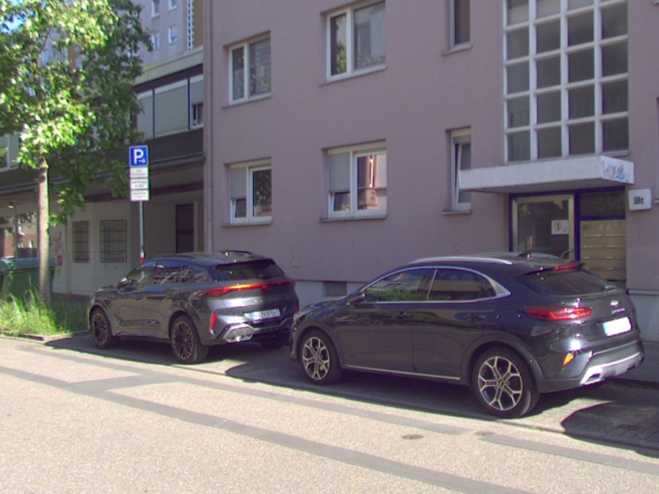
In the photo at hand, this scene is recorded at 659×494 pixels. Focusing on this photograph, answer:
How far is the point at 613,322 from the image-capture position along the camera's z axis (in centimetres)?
683

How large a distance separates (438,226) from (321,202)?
10.1 ft

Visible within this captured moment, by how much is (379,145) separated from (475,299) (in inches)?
288

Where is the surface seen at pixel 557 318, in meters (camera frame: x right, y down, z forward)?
(2.08, 0.63, 6.60)

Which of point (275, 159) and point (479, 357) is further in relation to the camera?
point (275, 159)

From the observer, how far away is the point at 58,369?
34.7ft

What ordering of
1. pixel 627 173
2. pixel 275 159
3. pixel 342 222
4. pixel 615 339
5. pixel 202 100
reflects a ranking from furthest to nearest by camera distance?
pixel 202 100, pixel 275 159, pixel 342 222, pixel 627 173, pixel 615 339

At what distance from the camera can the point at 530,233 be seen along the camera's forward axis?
12.6 m

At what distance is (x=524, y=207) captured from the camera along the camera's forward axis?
492 inches

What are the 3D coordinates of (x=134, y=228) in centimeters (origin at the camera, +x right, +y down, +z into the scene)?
(-697, -64, 2664)

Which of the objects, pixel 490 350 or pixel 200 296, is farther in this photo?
pixel 200 296

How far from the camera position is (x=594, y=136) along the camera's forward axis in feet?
38.5

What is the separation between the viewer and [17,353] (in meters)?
12.7

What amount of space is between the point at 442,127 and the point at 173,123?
482 inches

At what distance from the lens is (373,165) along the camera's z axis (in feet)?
55.9

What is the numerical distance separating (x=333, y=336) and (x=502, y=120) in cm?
539

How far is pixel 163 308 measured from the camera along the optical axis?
37.0 feet

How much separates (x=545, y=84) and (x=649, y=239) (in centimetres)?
398

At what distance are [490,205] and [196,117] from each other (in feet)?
41.1

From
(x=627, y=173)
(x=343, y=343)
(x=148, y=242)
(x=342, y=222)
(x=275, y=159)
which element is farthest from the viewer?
(x=148, y=242)

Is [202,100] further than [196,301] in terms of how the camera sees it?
Yes

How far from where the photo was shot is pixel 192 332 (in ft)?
34.8

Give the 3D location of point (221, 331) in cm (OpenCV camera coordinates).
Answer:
(-150, 115, 1037)
